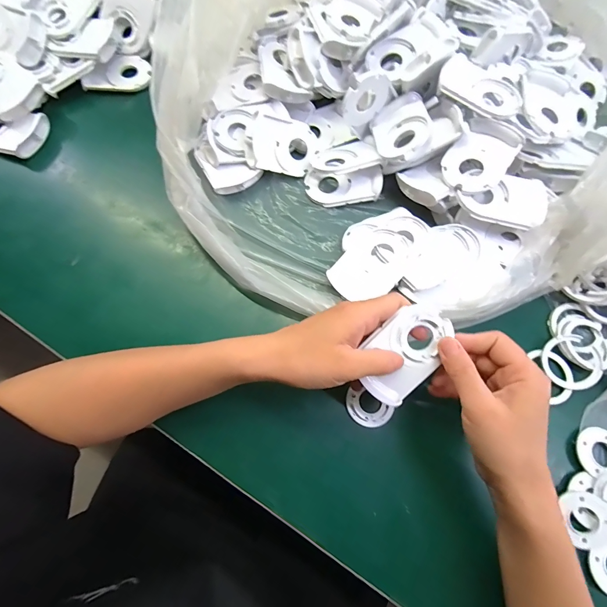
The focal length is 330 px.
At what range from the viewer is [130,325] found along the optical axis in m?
0.333

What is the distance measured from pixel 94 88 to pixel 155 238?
22.7cm

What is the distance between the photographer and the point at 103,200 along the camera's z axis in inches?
14.48

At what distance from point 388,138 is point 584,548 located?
0.420 meters

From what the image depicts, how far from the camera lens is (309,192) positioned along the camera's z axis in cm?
38.3

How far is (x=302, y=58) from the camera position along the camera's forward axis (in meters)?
0.361

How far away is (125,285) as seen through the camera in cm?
34.2

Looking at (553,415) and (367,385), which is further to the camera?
(553,415)

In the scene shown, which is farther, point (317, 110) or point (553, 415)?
point (317, 110)

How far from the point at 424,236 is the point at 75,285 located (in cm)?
35.7

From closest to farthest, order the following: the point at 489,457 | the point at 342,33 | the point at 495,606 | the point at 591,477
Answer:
the point at 489,457 → the point at 495,606 → the point at 591,477 → the point at 342,33

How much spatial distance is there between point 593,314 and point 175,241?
0.444 meters

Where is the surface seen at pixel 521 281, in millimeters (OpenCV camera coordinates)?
(206, -21, 315)

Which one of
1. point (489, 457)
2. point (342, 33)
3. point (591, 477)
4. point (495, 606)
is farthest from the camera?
point (342, 33)

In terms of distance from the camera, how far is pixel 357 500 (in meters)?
0.286

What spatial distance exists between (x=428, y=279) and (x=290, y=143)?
0.709 ft

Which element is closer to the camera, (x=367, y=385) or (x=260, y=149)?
(x=367, y=385)

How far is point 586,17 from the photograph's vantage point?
0.436 metres

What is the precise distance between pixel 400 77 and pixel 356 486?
406 mm

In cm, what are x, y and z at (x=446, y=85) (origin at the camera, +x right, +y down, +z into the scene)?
(14.4, -21.9, 33.6)

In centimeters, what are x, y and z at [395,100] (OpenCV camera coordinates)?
(10.2, -22.5, 37.0)

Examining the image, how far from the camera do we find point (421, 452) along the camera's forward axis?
320 mm

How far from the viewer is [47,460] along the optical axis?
248mm
